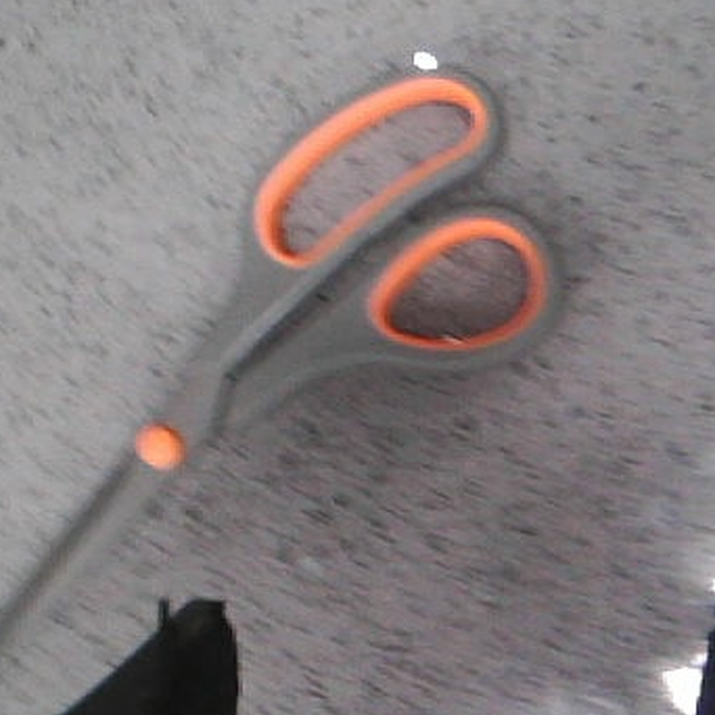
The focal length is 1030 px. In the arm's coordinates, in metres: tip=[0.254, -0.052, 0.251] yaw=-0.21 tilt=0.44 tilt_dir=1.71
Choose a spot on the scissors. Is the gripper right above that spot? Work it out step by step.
Scissors: at (300, 323)
Spot straight below the gripper: (542, 555)
Error right in the image ~ -0.062 m
Error up in the image ~ 0.056 m
Image right, in the arm's axes = (cos(yaw), sin(yaw)) = (cos(-0.21), sin(-0.21)) = (0.978, -0.208)
Image up, in the arm's axes = (-sin(yaw), cos(yaw)) = (0.208, 0.978)
Move = error right * image right + error up * image up = -0.062 * (0.978, -0.208) + 0.056 * (0.208, 0.978) = (-0.049, 0.068) m
Goal = tip + move = (0.254, -0.052) + (-0.049, 0.068) = (0.205, 0.016) m
Length of the move = sqrt((-0.049)**2 + 0.068**2) = 0.084 m
Lined up (within 0.02 m)? 0.084 >= 0.02, so no
